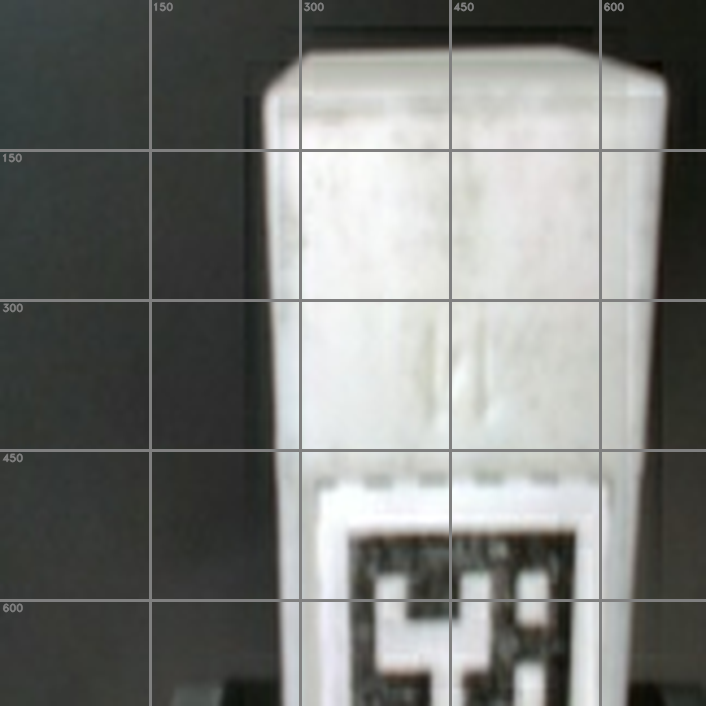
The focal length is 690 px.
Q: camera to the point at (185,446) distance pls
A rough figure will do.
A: 0.10 metres
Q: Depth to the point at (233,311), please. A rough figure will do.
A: 0.09 metres
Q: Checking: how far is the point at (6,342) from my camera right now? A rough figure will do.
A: 0.09 metres
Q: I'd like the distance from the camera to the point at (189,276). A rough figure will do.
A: 0.09 metres
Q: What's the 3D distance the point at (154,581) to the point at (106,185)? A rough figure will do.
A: 0.03 metres
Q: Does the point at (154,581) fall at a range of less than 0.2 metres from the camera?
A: yes
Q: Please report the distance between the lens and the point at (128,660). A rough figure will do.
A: 0.10 metres
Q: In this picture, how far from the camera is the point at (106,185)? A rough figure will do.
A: 0.09 metres
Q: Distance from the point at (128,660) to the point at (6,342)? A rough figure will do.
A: 0.03 metres
